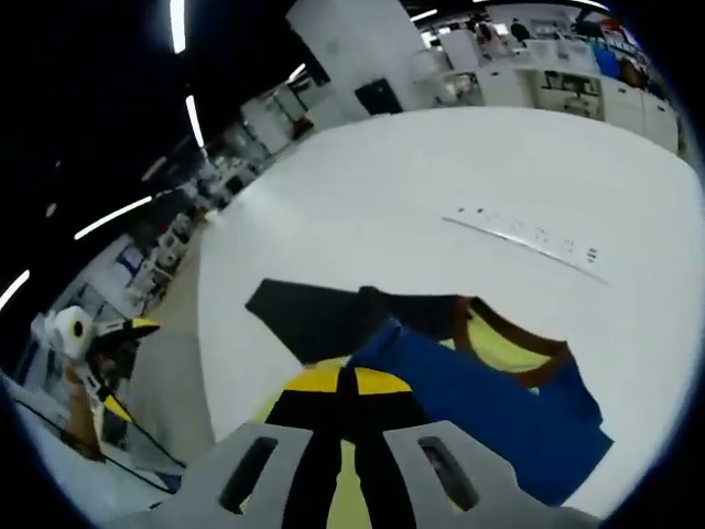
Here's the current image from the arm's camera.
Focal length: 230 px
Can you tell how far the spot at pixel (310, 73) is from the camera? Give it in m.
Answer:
2.58
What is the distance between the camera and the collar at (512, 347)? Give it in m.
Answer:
0.19
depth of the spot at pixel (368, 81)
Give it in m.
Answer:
2.16
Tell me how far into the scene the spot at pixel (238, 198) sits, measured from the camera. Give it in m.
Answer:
1.52
